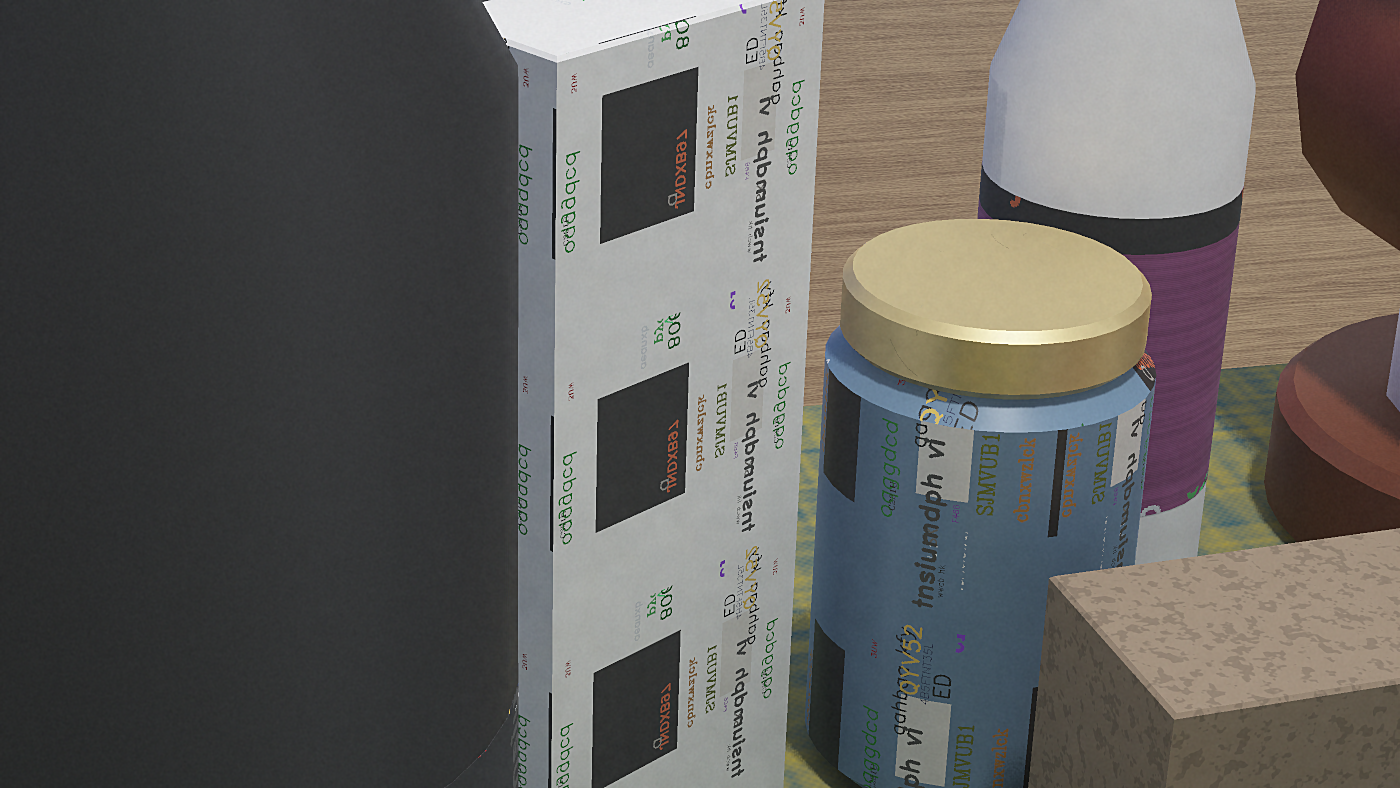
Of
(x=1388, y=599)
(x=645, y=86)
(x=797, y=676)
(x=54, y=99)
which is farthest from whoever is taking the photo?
(x=797, y=676)

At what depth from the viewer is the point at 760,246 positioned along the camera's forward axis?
50.5 centimetres

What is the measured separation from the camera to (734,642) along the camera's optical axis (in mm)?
540

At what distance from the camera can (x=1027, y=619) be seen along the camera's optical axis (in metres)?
0.551

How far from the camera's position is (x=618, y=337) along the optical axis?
48.3 cm

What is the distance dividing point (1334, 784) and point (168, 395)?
30.3cm

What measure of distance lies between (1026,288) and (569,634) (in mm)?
123

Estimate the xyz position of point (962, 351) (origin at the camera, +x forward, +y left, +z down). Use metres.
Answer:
(0.528, -0.052, -0.008)

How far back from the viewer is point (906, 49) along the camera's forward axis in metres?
3.710

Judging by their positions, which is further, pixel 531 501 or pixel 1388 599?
pixel 1388 599

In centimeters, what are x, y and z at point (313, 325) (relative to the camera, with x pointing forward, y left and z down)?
(27.0, 3.9, -0.7)

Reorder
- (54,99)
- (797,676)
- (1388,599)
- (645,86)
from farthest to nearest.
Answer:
1. (797,676)
2. (1388,599)
3. (645,86)
4. (54,99)

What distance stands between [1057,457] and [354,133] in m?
0.291

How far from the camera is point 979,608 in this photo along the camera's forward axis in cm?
54.9

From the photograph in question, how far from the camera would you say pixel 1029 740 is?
22.23 inches

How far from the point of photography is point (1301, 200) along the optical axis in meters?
3.224

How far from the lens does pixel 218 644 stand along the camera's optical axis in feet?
0.918

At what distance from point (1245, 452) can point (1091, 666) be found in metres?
0.244

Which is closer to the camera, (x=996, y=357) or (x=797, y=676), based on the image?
(x=996, y=357)

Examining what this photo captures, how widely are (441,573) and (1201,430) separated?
14.12 inches

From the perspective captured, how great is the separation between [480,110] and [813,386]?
7.950 ft

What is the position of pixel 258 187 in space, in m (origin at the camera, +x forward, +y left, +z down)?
(0.261, 0.043, -0.020)

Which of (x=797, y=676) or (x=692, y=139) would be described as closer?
(x=692, y=139)
